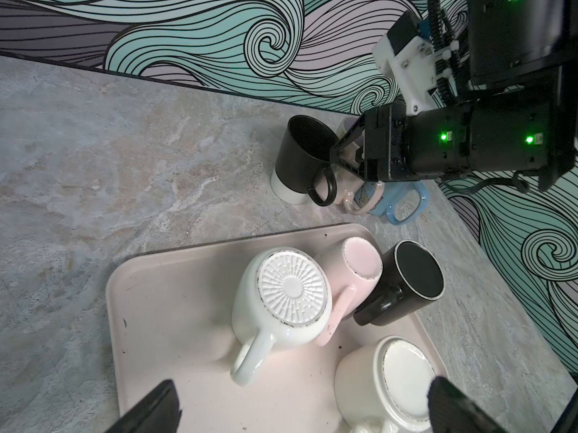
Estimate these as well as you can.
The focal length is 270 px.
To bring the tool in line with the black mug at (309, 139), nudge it right.
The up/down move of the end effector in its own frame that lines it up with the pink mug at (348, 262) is 0.061 metres down.
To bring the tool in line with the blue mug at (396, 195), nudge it right.
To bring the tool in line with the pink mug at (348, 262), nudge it right.
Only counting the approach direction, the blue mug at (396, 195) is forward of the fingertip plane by 0.389 metres.
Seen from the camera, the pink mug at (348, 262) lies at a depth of 0.283 metres.
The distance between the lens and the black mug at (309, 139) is 0.425 metres.
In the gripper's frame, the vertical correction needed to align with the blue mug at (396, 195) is 0.063 metres down.
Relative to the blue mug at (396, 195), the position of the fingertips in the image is lower.
